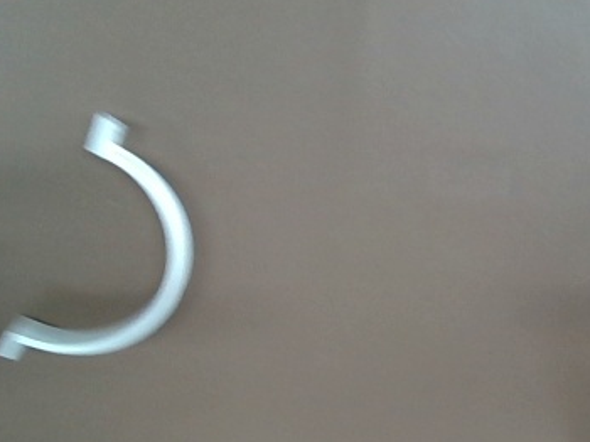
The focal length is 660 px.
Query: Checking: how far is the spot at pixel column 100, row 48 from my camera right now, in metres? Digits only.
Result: 0.482
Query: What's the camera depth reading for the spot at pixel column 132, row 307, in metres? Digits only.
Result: 0.526
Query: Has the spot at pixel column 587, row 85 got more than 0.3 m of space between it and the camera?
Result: Yep.
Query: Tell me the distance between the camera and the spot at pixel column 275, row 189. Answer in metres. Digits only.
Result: 0.507
